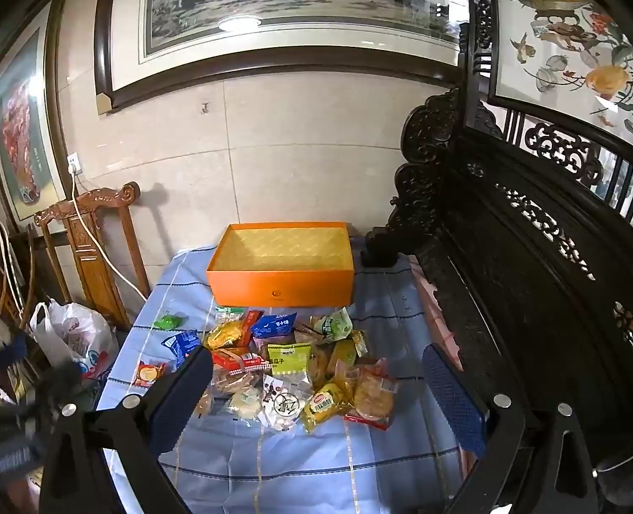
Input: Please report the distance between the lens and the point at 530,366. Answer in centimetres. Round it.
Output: 28 centimetres
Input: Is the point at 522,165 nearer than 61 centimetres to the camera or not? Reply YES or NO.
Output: YES
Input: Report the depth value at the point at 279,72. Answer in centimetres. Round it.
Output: 51 centimetres
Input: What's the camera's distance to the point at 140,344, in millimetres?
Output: 499 millimetres
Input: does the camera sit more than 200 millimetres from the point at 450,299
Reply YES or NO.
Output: YES
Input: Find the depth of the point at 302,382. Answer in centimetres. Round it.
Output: 41 centimetres
